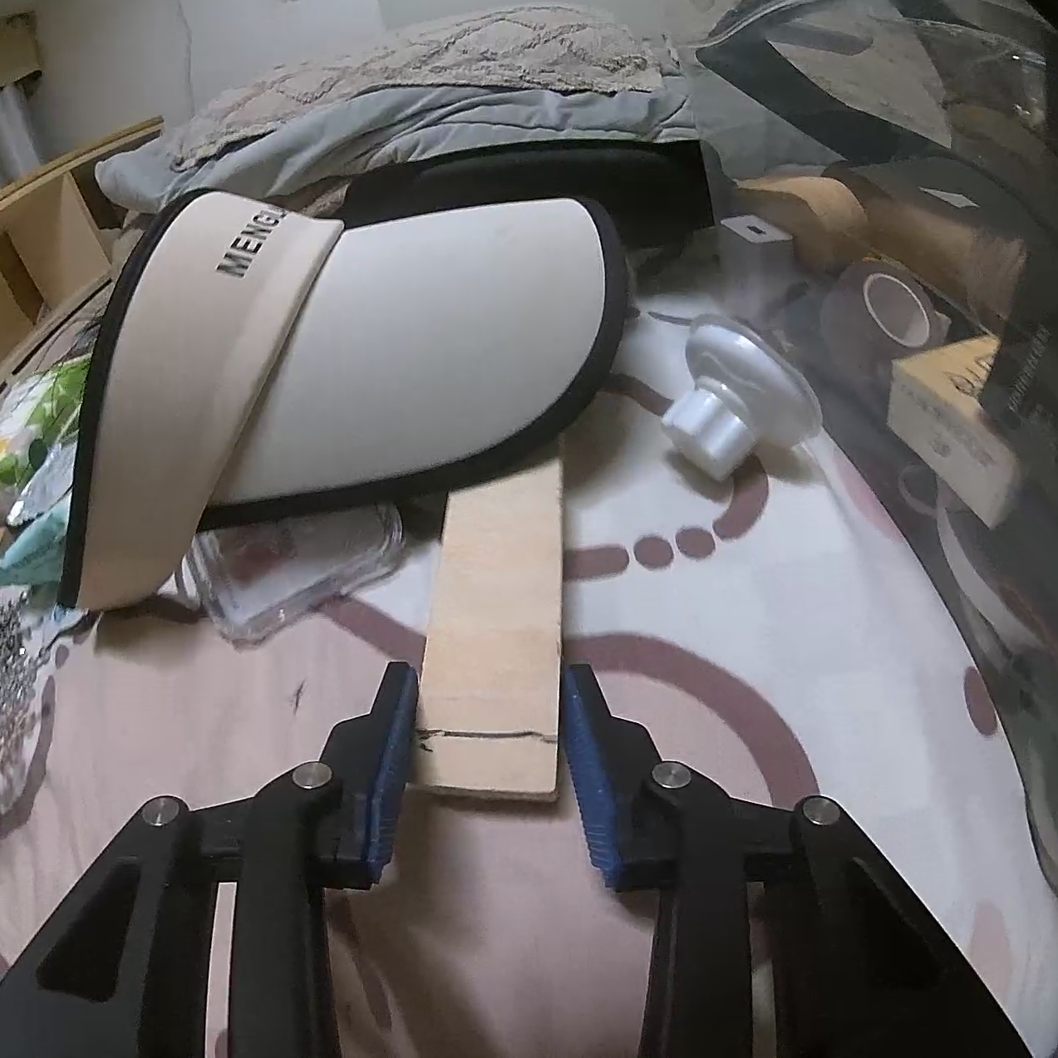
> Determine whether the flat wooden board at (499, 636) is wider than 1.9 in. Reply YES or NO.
NO
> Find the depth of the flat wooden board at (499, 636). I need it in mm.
Maybe 122 mm.
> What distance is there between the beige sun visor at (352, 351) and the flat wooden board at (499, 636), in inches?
They're about 3.6 in apart.
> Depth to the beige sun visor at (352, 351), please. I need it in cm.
Looks like 13.9 cm.
